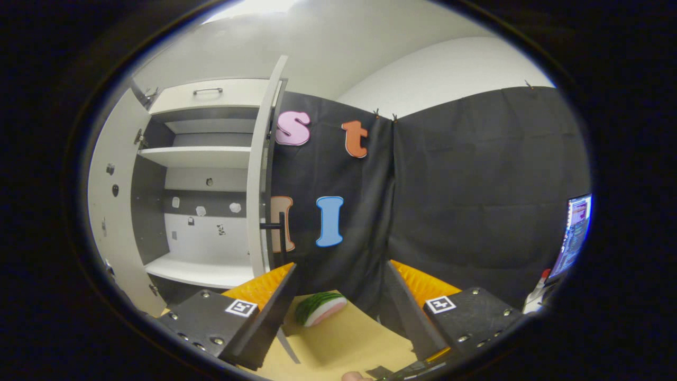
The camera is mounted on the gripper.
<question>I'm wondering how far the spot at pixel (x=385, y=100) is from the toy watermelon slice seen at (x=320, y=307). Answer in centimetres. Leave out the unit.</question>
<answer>180.7</answer>
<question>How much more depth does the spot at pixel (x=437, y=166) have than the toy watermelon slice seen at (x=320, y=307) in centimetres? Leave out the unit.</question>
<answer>20.4</answer>
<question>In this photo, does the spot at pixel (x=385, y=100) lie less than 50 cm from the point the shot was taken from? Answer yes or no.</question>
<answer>No.</answer>
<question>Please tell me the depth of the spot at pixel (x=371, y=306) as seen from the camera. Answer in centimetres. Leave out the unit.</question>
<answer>113.0</answer>
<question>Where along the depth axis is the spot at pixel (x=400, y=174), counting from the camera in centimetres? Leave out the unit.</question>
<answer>109.1</answer>
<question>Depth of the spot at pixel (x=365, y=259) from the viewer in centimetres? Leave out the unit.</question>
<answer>107.2</answer>
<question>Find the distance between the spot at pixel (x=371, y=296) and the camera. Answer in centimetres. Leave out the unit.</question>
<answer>112.6</answer>
